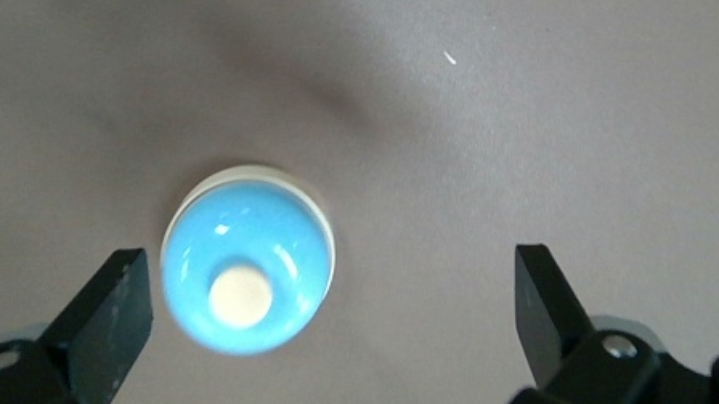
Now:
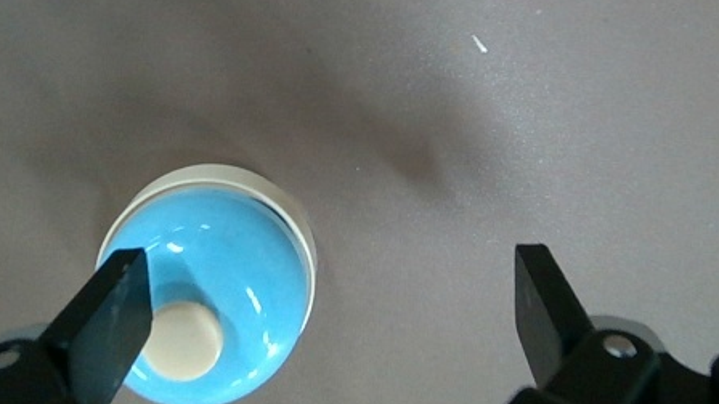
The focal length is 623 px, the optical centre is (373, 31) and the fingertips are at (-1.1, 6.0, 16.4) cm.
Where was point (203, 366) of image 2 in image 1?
[258, 314]
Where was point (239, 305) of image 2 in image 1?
[281, 267]
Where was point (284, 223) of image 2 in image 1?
[306, 205]
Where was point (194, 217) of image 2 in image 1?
[236, 205]
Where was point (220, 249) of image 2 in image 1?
[260, 227]
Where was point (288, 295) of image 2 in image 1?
[315, 261]
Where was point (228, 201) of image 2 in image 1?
[260, 191]
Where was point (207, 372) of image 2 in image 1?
[262, 319]
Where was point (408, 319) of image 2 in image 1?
[413, 278]
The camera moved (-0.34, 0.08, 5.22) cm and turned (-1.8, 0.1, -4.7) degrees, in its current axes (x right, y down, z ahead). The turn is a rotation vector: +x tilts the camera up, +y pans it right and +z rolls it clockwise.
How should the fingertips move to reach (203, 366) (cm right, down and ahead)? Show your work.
In image 1: (258, 314)
Lens distortion: small
Corrected for the turn = (258, 314) rotated by (1.8, -0.1, 4.7) degrees = (237, 281)
Parallax in y = 281 − 366 = -85 px
Pixels from centre = 281 − 31 = 250 px
Depth = (focal length × move down − pixels from centre × move ahead) / parallax = (623 × 0.08 − 250 × 5.22) / (-85) = (49.84 − 1305) / (-85) = -1255.16 / (-85) = 14.8 cm
Right of the camera = (x − centre x) × depth / focal length = (203 − 373) × 14.8 / 623 = -4.0 cm
Down from the camera = (y − centre y) × depth / focal length = (366 − 31) × 14.8 / 623 = 8.0 cm
From the fingertips = (right, down, depth) − fingertips = (-4.0, 8.0, 14.8) − (-1.1, 6.0, 16.4) = (-2.9, 2.0, -1.6) cm
Between the fingers? maybe
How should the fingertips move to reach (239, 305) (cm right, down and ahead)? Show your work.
In image 1: (281, 267)
Lens distortion: small
Corrected for the turn = (281, 267) rotated by (1.8, -0.1, 4.7) degrees = (263, 237)
Parallax in y = 237 − 305 = -68 px
Pixels from centre = 237 − 31 = 206 px
Depth = (focal length × move down − pixels from centre × move ahead) / parallax = (623 × 0.08 − 206 × 5.22) / (-68) = (49.84 − 1075.32) / (-68) = -1025.48 / (-68) = 15.1 cm
Right of the camera = (x − centre x) × depth / focal length = (239 − 373) × 15.1 / 623 = -3.2 cm
Down from the camera = (y − centre y) × depth / focal length = (305 − 31) × 15.1 / 623 = 6.6 cm
From the fingertips = (right, down, depth) − fingertips = (-3.2, 6.6, 15.1) − (-1.1, 6.0, 16.4) = (-2.1, 0.6, -1.3) cm
Between the fingers? maybe
